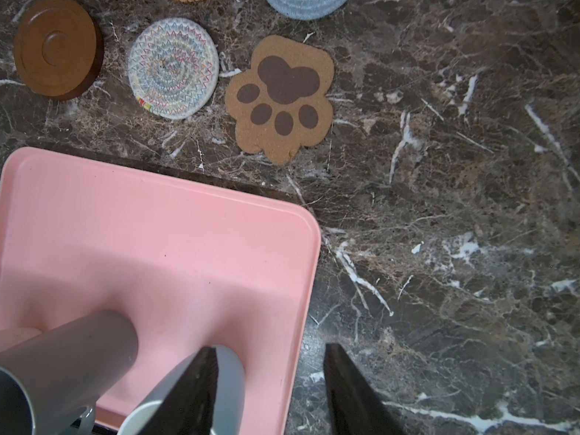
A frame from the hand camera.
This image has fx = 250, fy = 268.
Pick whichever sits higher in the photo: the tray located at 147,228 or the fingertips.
the tray located at 147,228
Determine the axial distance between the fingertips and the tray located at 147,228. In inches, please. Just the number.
7.4
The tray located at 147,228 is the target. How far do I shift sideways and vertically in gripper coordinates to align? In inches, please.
5.5 left; 2.0 down
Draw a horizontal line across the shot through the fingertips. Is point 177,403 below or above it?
below
